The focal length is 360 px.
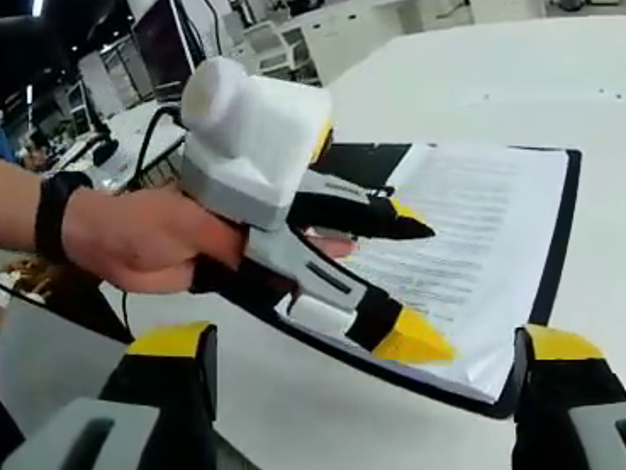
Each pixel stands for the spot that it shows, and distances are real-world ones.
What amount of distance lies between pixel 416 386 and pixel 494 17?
95.53 inches

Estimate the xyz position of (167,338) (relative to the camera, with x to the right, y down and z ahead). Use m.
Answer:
(-0.061, 0.044, 0.136)

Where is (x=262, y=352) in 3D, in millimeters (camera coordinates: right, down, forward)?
(-49, 111, 326)

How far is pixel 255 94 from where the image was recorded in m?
0.152

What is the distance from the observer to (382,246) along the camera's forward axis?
35.2 centimetres

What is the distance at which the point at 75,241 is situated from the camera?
0.190 metres

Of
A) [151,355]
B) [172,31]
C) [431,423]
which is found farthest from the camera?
[172,31]

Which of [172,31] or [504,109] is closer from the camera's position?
[504,109]

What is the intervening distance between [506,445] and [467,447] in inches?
1.01

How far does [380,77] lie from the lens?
79.7 cm

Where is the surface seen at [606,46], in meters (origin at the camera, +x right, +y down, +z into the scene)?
(0.605, -0.371, 0.479)

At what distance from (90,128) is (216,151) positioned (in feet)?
4.768

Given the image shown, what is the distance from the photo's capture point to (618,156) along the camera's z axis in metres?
0.289

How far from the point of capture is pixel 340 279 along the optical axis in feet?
0.625

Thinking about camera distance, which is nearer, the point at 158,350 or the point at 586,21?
the point at 158,350

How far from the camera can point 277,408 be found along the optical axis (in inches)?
10.79

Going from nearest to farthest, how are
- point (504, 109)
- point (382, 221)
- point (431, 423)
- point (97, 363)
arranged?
point (431, 423), point (382, 221), point (97, 363), point (504, 109)

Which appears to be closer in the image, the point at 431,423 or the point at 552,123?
the point at 431,423

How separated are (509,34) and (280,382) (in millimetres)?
931

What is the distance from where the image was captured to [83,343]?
0.342 meters

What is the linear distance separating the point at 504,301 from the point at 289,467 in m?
0.206

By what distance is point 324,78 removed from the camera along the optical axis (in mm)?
2853

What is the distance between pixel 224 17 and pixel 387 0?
206.8cm
